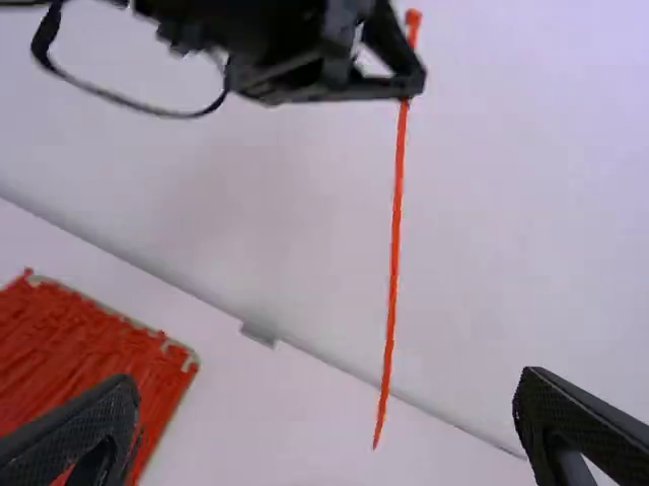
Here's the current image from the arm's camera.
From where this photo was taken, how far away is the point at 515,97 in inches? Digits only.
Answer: 21.5
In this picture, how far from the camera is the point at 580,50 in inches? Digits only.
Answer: 20.3
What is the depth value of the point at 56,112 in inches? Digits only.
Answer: 23.0
